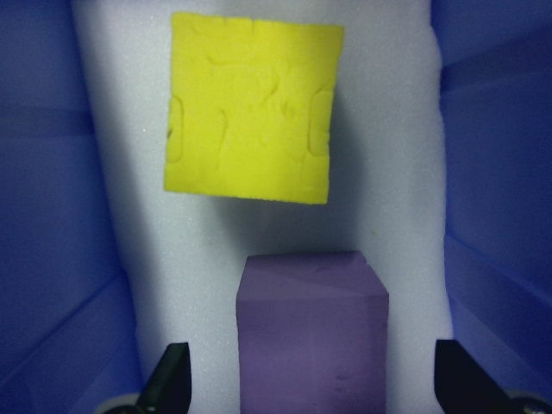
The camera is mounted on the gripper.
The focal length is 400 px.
Input: which one is more distant the yellow block at x=250, y=109 or point x=486, y=260
Output: point x=486, y=260
Input: Depth of point x=220, y=379 from the viewer in mm?
Output: 214
Input: Looking at this photo, what's the depth of the purple block at x=312, y=335 in mm?
Output: 149
Input: For the log: distance between the yellow block at x=250, y=109 and point x=105, y=393 in mm?
Output: 141
Input: How far does point x=339, y=289 lie from the point of view of this shot in mm?
Output: 155
